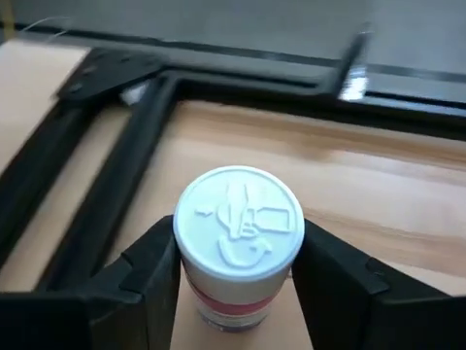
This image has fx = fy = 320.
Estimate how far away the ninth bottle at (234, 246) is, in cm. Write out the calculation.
Actual size ≈ 3.5 cm
Edges: (174, 216), (287, 273)
Size in pixels = √((287 - 174)² + (273 - 216)²) = 127 px
Depth = focal length × actual size / size in pixels = 320 × 3.5 / 127 = 8.8 cm
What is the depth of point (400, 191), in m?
0.180
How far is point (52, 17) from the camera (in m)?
1.863
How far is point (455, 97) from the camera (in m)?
0.205
